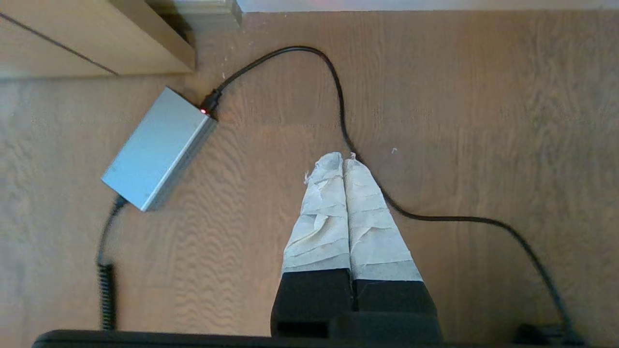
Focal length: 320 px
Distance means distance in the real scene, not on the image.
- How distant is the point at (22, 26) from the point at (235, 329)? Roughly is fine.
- 596 millimeters.
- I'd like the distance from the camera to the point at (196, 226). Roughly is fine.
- 630 millimeters.
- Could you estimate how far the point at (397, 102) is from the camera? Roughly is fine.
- 608 millimeters.
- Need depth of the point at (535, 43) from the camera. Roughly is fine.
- 590 millimeters.
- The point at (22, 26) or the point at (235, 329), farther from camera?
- The point at (235, 329).
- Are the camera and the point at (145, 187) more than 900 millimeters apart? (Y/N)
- N.
